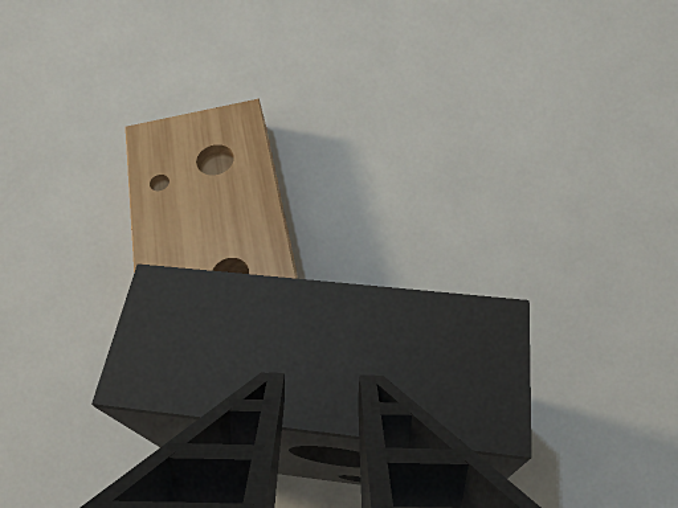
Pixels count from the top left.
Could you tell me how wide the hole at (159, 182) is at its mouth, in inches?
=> 0.3 in.
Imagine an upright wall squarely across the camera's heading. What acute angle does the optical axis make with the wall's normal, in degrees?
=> 61°.
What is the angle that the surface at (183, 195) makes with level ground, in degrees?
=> 0°.
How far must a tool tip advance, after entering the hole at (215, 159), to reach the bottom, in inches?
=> 0.2 in.
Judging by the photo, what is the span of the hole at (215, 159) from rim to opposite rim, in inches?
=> 0.6 in.
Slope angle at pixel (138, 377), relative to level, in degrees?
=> 0°.
